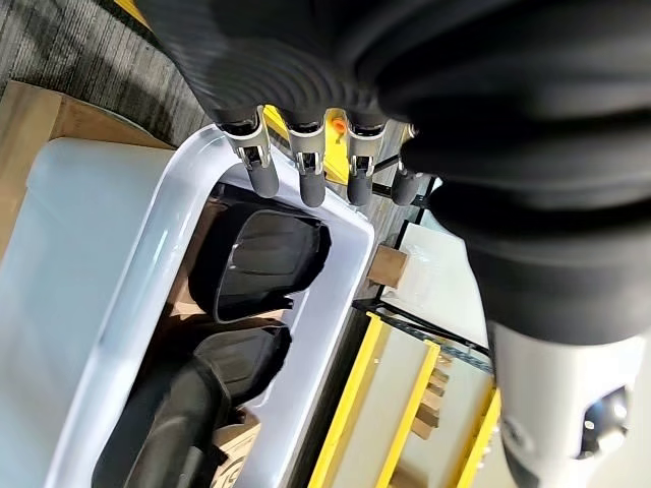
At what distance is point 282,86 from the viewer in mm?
83

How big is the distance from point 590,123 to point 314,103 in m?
0.067

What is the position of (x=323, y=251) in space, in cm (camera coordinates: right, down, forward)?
(-1.5, -1.8, 52.3)

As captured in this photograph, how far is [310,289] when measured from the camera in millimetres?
556

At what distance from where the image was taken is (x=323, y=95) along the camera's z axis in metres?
0.085

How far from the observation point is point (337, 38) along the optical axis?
5.7cm

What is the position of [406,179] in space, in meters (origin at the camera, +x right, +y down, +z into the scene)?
(0.035, -0.040, 0.155)

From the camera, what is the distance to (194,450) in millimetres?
362

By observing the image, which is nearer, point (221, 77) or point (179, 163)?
point (221, 77)

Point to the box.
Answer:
[153,265]

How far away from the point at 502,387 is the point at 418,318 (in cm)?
181.8

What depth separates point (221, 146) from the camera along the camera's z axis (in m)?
0.211

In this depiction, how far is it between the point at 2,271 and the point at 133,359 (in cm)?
26.7

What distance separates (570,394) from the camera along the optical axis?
0.060 m

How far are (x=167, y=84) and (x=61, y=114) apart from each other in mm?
289

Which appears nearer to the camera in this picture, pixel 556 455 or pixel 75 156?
pixel 556 455

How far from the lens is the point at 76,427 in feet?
0.662

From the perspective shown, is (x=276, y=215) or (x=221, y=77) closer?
(x=221, y=77)
